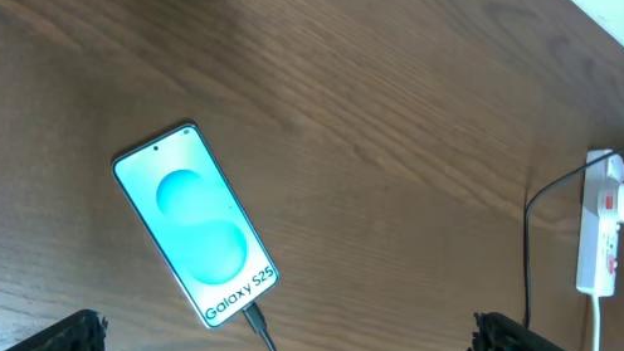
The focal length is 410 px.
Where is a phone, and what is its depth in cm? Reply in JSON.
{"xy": [167, 174], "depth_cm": 29.8}
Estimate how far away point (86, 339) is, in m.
0.09
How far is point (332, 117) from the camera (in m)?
0.38
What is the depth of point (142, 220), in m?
0.29
